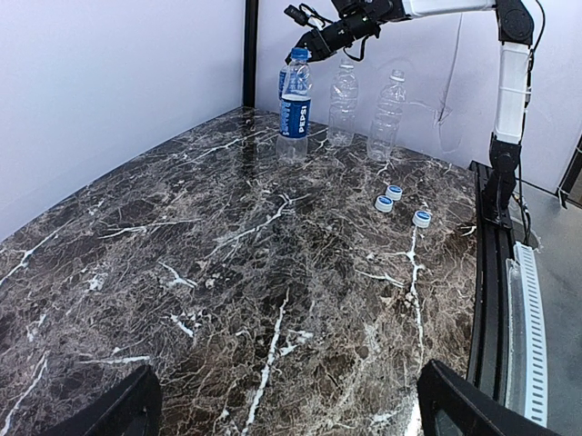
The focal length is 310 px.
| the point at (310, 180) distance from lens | 59 cm |
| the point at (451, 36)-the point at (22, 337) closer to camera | the point at (22, 337) |
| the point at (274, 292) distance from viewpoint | 37 cm |
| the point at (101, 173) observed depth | 60 cm |
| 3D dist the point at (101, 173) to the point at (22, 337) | 41 cm |
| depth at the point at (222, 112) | 91 cm |
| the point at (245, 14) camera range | 81 cm |
